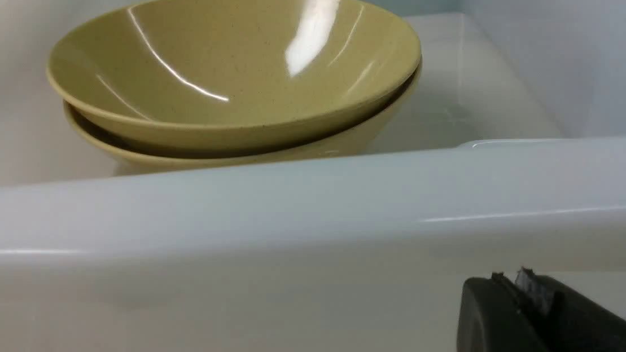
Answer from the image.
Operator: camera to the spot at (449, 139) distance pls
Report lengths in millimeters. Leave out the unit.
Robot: 402
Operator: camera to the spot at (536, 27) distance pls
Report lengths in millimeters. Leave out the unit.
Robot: 439
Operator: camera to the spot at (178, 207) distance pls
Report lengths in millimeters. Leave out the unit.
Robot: 128
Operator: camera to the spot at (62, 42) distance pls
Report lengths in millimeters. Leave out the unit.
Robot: 300
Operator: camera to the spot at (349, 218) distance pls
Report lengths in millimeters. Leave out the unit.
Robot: 122
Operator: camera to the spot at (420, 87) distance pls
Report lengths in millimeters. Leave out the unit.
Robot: 470
